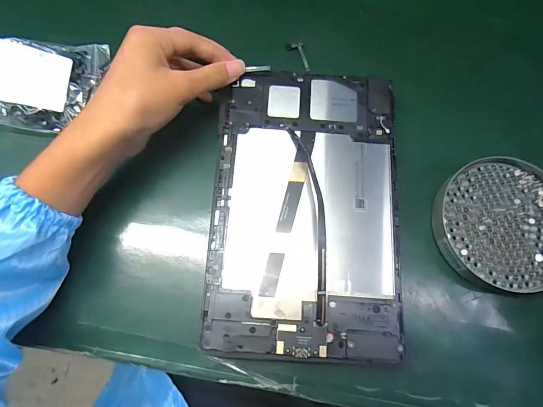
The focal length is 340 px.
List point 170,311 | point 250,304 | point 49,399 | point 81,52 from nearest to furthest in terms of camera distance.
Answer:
point 250,304 < point 170,311 < point 81,52 < point 49,399

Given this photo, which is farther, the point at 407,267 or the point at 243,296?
the point at 407,267

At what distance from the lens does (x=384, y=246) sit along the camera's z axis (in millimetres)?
273

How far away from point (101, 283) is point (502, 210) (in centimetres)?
34.9

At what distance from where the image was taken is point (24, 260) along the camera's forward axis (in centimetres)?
23.2

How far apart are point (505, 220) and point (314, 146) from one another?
0.581 feet

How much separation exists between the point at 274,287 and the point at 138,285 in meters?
0.118

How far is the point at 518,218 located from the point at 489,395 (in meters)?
0.146

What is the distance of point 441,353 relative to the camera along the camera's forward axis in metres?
0.278

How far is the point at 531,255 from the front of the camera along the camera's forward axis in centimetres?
28.6

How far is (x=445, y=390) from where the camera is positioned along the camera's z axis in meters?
0.268

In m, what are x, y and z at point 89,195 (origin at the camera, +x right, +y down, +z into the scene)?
(-0.141, -0.006, 0.265)

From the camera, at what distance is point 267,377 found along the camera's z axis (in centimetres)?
26.8

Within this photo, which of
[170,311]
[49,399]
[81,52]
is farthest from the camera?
[49,399]

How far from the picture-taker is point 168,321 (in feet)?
0.929

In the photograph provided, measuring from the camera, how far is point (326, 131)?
0.299 m

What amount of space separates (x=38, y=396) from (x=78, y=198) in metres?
0.975

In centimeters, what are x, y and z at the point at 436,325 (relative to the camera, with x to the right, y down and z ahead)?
(13.7, 10.1, 28.4)

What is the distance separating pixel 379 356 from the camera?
0.246 m

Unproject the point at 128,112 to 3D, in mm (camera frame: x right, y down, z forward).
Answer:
(-101, -64, 243)

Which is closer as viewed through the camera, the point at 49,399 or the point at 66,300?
the point at 66,300

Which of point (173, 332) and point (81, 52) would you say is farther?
point (81, 52)

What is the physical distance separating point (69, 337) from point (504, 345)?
13.77 inches
